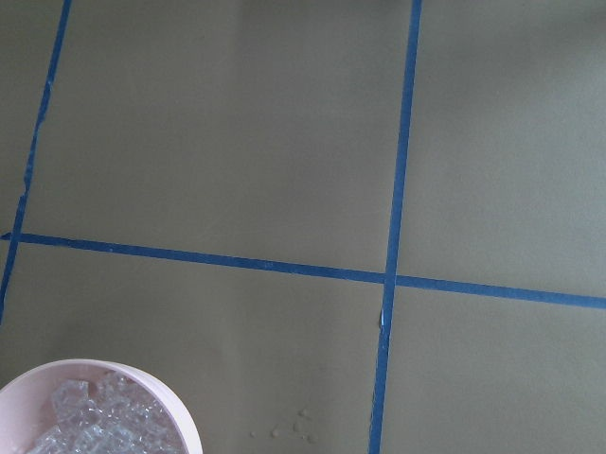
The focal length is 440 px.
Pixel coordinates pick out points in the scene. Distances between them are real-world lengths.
Pixel (76, 340) lies at a distance from pixel (132, 419) of about 11.5 cm.
The depth at pixel (76, 340) is 45.1 cm.
In the real scene, pixel (325, 207) and pixel (390, 67) are separated by 16.3 cm, point to point.
